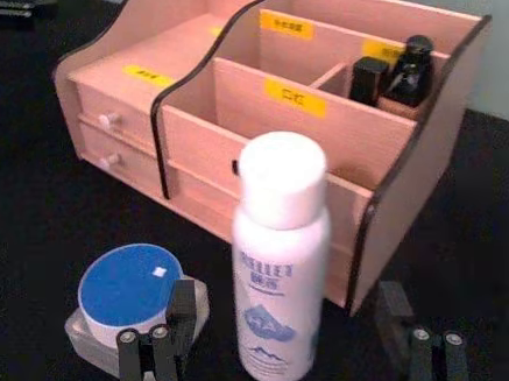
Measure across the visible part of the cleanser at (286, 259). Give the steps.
True size ≈ 4.1 cm
Edges: (232, 259), (326, 259)
Size in pixels = 326 - 232 = 94 px
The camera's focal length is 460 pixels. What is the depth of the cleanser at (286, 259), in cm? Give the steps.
Distance = focal length · true size / size in pixels = 460 · 4.1 / 94 = 20.1 cm
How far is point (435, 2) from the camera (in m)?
0.46
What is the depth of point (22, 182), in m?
0.39
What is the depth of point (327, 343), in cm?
27.4
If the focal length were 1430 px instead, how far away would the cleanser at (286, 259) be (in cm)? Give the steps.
Distance = focal length · true size / size in pixels = 1430 · 4.1 / 94 = 62.4 cm
